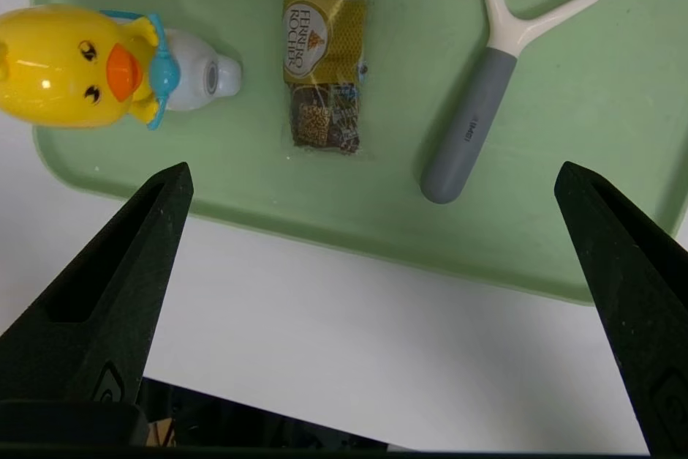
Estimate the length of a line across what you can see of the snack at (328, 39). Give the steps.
True span ≈ 3.9 cm
Opposite edges: (286, 37), (363, 42)
Span in the image = √((363 - 286)² + (42 - 37)²) = 77 px
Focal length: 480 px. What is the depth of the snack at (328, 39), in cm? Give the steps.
Depth = focal length × true span / span in the image = 480 × 3.9 / 77 = 24.3 cm
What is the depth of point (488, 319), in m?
0.294
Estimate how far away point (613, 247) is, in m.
0.090
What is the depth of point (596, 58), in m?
0.244
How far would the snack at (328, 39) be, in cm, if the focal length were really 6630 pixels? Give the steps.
Depth = focal length × true span / span in the image = 6630 × 3.9 / 77 = 335.8 cm
